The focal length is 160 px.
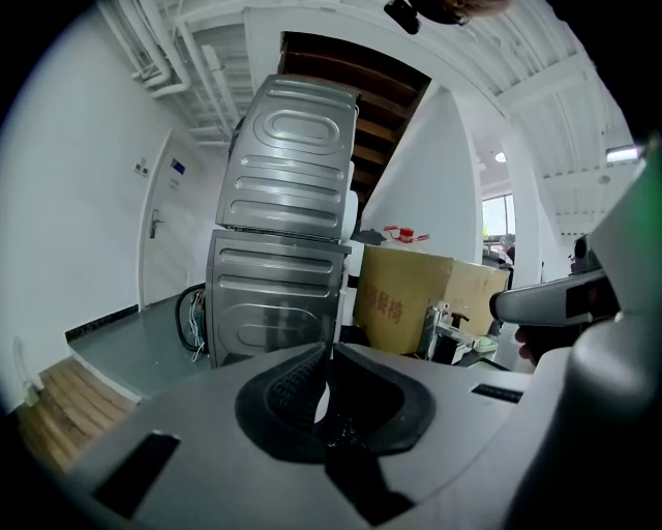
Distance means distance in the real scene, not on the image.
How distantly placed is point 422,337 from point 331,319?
0.338m

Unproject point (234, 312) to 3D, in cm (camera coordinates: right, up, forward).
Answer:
(-35.4, -16.8, 50.6)

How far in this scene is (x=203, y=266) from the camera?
218.8 cm

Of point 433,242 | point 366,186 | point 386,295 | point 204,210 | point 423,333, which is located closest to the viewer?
point 423,333

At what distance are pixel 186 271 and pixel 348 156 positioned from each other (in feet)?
8.612

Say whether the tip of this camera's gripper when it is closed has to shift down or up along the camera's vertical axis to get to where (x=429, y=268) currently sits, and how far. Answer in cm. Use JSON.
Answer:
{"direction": "up", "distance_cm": 4.6}

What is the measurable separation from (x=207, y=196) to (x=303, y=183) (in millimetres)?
2513

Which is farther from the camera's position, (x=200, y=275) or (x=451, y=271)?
(x=200, y=275)

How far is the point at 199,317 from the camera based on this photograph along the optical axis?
0.951 m

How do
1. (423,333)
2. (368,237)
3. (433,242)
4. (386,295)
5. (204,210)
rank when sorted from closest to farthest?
(423,333) → (386,295) → (433,242) → (368,237) → (204,210)

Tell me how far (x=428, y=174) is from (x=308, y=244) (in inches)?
49.79

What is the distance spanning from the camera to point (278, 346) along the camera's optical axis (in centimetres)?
55.1

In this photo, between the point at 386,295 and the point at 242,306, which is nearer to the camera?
the point at 242,306

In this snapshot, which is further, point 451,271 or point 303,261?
point 303,261

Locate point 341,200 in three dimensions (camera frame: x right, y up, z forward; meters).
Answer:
(0.040, 0.252, 0.568)

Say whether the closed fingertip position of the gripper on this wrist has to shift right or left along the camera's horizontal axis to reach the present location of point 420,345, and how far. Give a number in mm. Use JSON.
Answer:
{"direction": "right", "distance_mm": 232}

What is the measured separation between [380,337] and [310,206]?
60.3 cm

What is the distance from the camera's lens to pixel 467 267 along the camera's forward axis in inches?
15.31

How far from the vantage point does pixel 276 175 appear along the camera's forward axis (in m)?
0.504

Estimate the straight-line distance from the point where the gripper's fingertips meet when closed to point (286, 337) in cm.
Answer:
53.0

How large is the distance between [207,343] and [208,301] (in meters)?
0.189

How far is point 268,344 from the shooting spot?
54.2cm

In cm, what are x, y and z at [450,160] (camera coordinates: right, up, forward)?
(87.8, 77.7, 85.5)

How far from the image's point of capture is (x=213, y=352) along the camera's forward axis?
496 mm

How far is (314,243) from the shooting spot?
0.554 m

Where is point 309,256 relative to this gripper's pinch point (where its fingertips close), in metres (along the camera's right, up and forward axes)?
(-0.085, 0.089, 0.445)

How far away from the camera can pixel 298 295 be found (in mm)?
557
